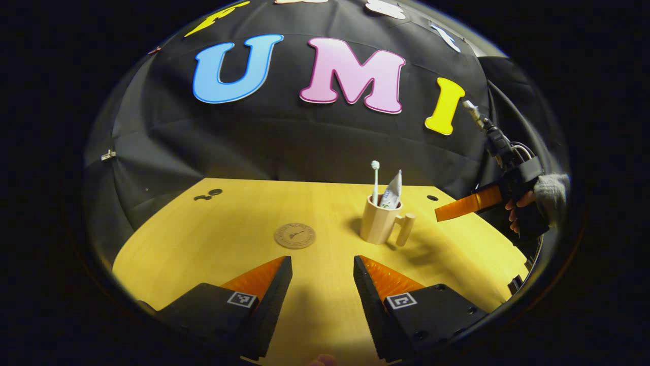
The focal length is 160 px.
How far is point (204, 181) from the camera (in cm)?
53.9
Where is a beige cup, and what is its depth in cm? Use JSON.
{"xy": [378, 223], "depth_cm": 29.0}
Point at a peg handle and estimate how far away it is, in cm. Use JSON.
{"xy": [405, 230], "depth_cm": 26.5}
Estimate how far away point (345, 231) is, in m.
0.358
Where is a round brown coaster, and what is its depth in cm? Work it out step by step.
Position in the image: (295, 236)
Opposite edges: (273, 236), (316, 236)
Apparent size = 316 − 273 = 43 px
Real size ≈ 9.0 cm
Distance from the camera = focal length × real size ÷ apparent size = 160 × 9.0 ÷ 43 = 33.5 cm
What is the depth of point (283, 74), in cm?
37.5
